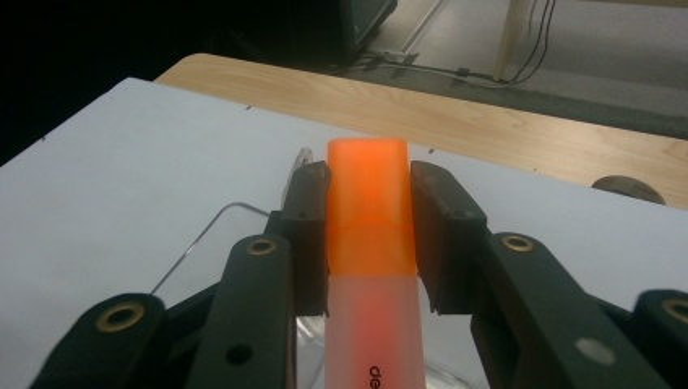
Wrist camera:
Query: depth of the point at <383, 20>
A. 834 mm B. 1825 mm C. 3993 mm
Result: B
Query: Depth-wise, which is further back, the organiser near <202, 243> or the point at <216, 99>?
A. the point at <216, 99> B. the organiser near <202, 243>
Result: A
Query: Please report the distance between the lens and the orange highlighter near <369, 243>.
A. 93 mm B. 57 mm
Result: A
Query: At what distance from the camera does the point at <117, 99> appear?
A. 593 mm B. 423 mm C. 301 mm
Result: B
